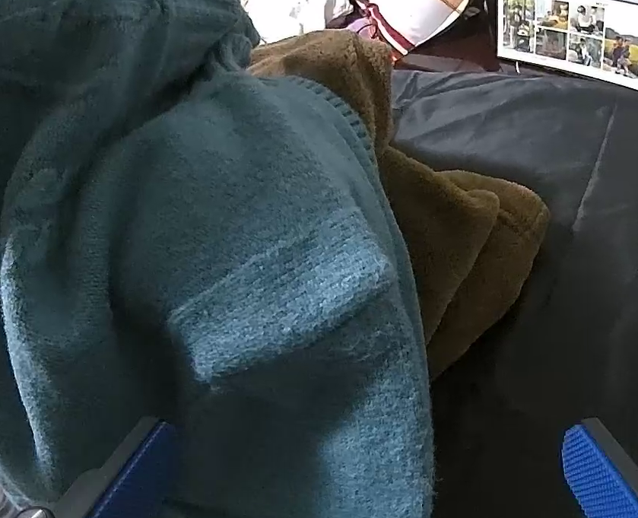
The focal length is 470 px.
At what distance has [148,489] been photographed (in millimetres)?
94

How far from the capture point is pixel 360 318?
12.6 centimetres

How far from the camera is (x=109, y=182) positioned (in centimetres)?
13.6

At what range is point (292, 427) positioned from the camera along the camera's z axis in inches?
5.54

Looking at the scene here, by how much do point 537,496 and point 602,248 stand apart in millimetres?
144

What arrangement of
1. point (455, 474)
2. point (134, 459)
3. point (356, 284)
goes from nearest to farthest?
1. point (134, 459)
2. point (356, 284)
3. point (455, 474)

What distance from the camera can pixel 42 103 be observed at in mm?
127

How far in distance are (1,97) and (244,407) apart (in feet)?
0.41

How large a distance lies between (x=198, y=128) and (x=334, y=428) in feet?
0.34

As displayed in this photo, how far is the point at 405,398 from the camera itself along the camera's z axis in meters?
0.13

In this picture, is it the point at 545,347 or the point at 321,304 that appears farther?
the point at 545,347

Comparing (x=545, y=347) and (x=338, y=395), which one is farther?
(x=545, y=347)

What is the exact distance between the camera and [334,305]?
12.4 cm

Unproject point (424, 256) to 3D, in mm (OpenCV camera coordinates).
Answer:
(51, -1, 223)

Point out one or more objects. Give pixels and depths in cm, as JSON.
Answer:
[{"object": "crumpled brown fleece garment", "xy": [461, 222], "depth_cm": 22.3}]

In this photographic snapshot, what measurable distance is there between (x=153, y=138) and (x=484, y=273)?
0.561 feet

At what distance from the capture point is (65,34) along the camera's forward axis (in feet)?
0.40

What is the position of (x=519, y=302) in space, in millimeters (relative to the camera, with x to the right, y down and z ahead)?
(108, 23, 239)
